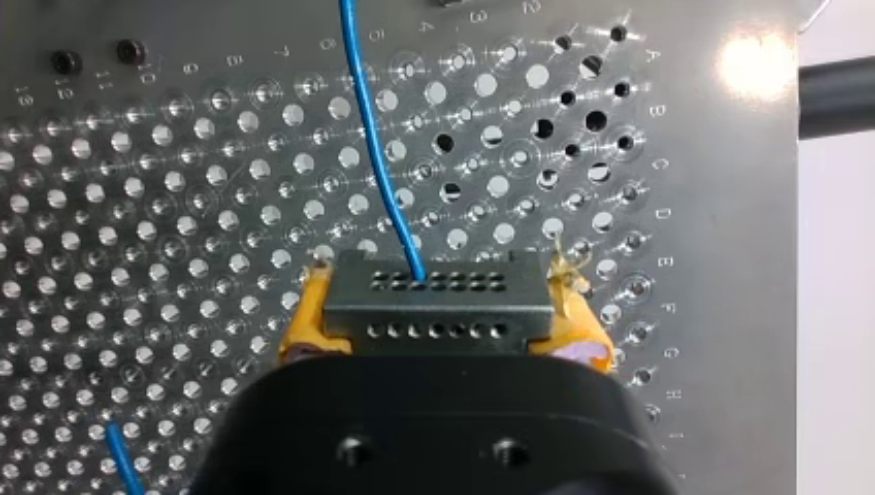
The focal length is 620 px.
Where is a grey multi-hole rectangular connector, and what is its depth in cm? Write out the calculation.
Position in the image: (477, 310)
Edge pixels: (327, 303), (549, 303)
Size in the image = 549 - 327 = 222 px
Actual size ≈ 4.2 cm
Distance = focal length × actual size / size in the image = 620 × 4.2 / 222 = 11.7 cm
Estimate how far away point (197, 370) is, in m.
0.302
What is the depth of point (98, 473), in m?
0.331
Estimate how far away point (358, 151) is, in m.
0.257
